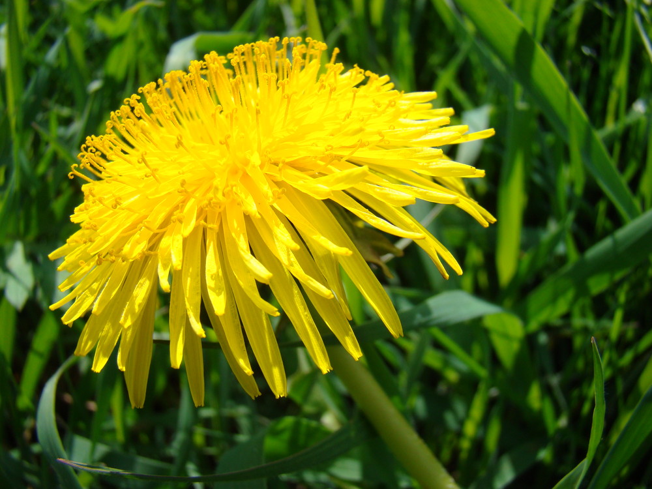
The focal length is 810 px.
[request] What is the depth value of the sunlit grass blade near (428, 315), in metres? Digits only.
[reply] 0.088
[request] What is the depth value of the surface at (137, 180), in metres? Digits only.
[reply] 0.082
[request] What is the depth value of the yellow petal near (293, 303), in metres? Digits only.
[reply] 0.074
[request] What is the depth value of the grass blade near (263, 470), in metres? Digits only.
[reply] 0.079
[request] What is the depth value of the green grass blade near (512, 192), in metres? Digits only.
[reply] 0.106
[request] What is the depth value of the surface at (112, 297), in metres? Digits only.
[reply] 0.078
